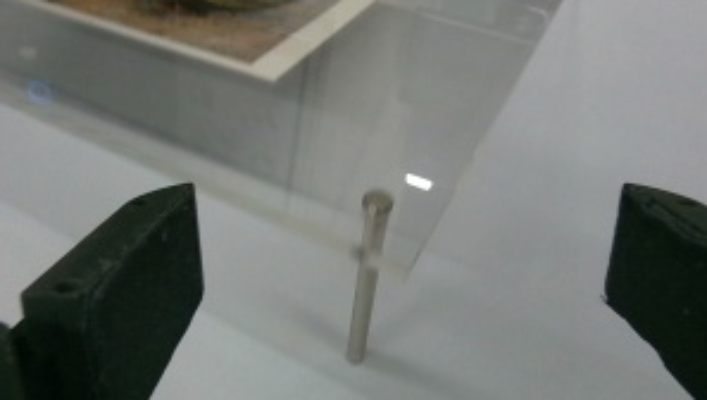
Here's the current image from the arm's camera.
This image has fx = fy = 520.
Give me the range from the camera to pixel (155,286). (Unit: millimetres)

80 mm

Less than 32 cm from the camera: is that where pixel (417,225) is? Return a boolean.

True

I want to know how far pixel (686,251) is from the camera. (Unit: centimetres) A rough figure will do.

8 cm

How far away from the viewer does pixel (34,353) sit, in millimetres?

65 mm

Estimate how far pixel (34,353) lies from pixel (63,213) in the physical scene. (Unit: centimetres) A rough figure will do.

17 cm

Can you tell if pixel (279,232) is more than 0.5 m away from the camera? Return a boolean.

False

